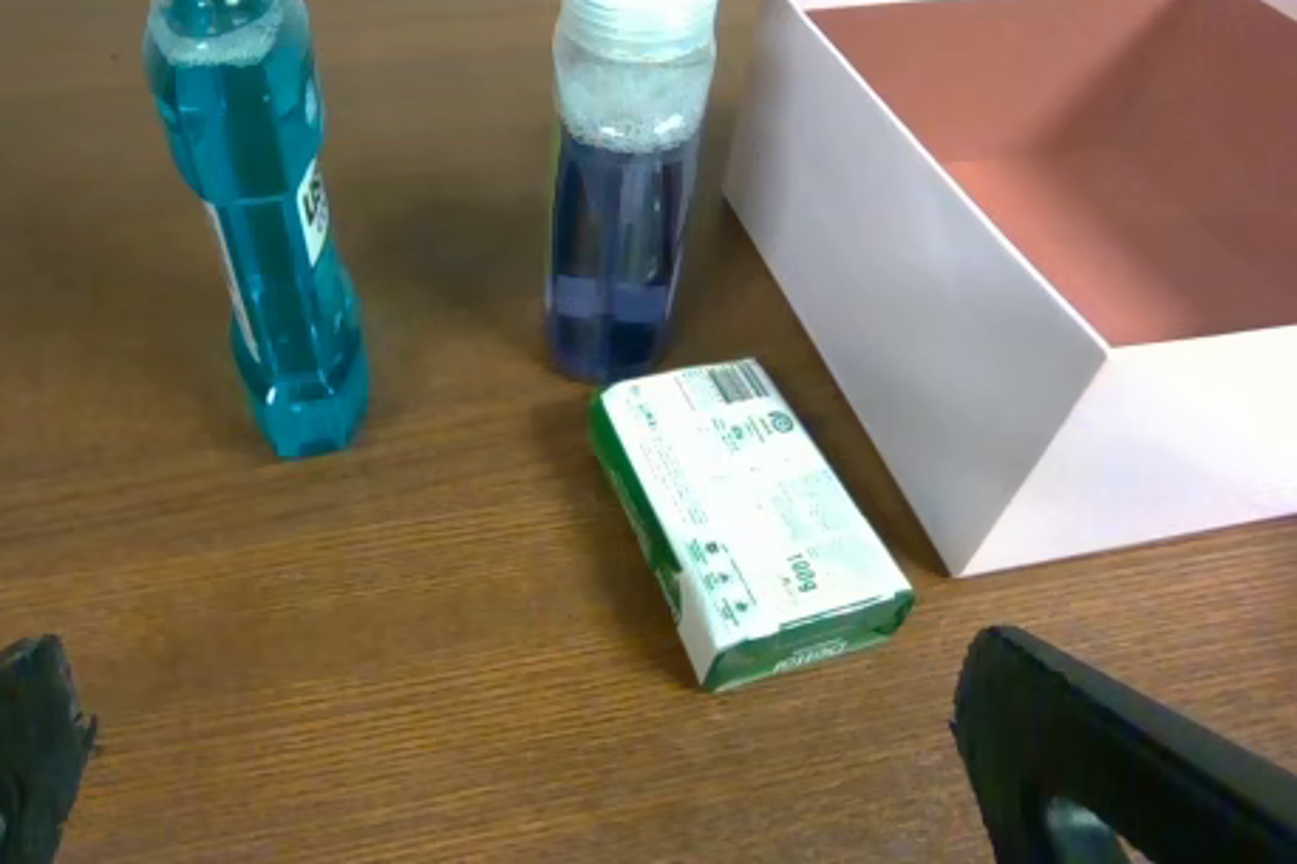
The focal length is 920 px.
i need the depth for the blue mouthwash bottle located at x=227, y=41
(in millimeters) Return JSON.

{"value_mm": 194}

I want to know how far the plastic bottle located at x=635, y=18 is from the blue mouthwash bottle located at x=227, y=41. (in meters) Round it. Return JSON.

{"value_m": 0.10}

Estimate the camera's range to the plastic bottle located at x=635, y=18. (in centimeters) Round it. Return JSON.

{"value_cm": 23}

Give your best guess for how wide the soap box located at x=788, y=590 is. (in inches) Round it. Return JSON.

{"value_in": 2}

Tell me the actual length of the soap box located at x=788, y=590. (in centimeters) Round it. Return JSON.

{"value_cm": 9}

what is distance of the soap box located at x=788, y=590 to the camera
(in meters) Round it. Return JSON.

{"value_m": 0.23}

